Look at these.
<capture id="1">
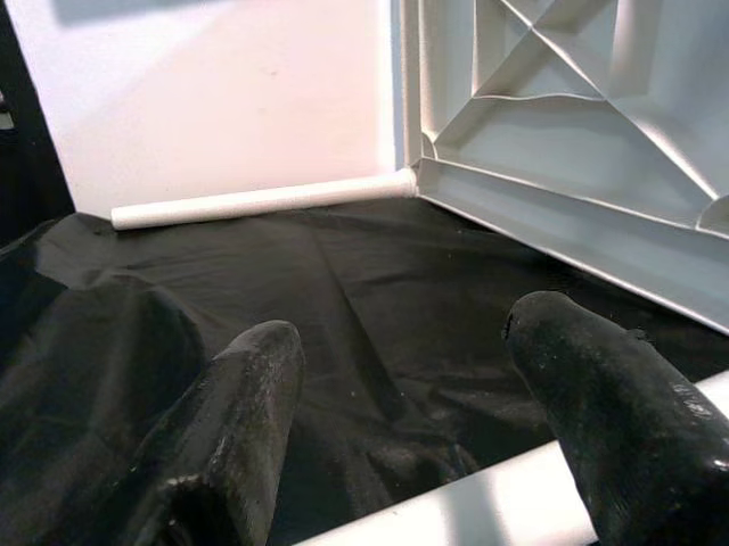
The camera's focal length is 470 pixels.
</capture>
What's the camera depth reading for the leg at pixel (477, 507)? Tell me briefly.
Somewhere near 156mm.
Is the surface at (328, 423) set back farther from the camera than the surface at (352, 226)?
No
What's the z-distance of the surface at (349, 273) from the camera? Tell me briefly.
Around 428mm.
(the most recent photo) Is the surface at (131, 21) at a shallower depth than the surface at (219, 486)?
No
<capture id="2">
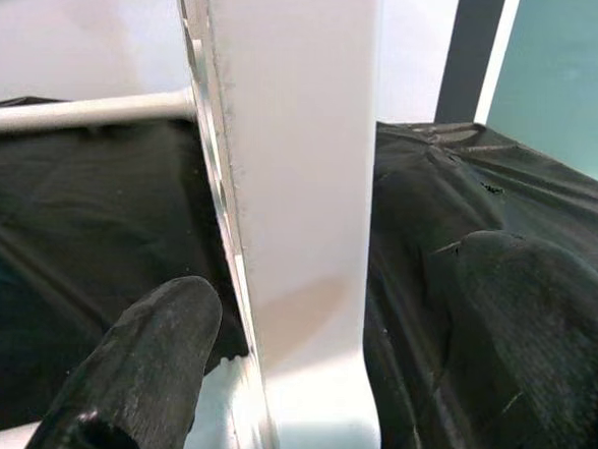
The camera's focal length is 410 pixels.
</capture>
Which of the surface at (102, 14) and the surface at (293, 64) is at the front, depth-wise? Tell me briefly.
The surface at (293, 64), I think.
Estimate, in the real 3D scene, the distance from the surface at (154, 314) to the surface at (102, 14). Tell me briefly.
Somewhere around 520mm.
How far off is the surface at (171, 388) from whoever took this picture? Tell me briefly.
I'd estimate 71mm.
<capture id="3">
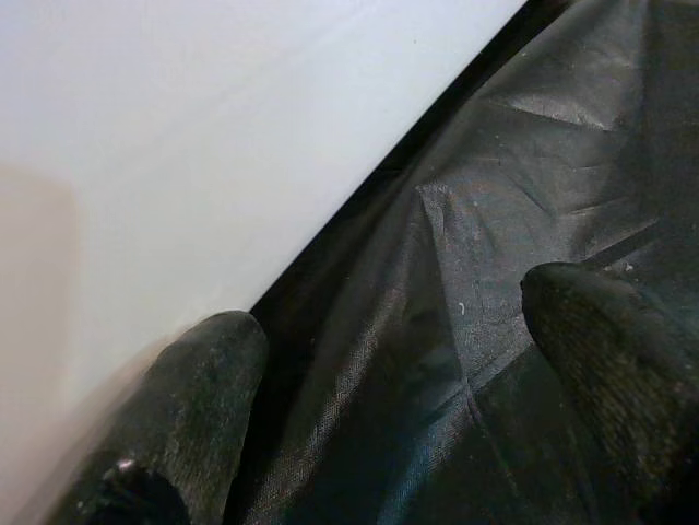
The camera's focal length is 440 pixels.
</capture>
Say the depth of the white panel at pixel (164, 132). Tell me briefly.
It's about 86mm away.
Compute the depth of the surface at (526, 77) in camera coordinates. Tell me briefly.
The surface at (526, 77) sits about 218mm away.
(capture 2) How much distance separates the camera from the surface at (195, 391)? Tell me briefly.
That's 81mm.
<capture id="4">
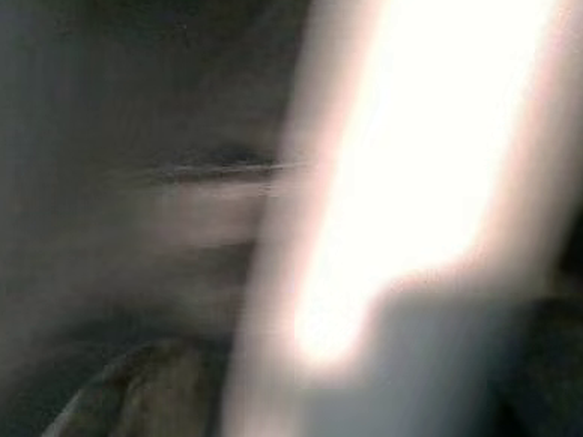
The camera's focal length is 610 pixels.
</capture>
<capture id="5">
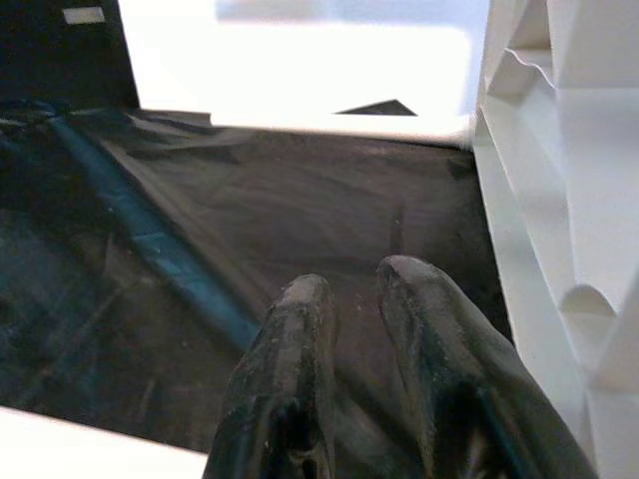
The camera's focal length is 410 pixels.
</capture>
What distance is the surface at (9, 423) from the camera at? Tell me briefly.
Looks like 203mm.
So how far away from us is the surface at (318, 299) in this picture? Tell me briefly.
Maybe 79mm.
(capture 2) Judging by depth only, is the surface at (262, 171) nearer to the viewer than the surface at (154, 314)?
No
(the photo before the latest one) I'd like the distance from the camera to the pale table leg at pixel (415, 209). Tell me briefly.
The depth is 83mm.
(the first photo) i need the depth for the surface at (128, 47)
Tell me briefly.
The depth is 457mm.
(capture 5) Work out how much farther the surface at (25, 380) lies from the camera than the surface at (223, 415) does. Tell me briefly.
About 168mm further away.
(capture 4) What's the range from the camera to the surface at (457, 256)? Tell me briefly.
Looks like 87mm.
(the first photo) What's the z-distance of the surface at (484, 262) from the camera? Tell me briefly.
Roughly 435mm.
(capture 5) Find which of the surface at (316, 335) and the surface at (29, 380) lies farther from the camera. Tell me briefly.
The surface at (29, 380) is further away.
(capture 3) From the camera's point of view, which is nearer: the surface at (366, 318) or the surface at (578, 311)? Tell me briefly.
Should be the surface at (578, 311).
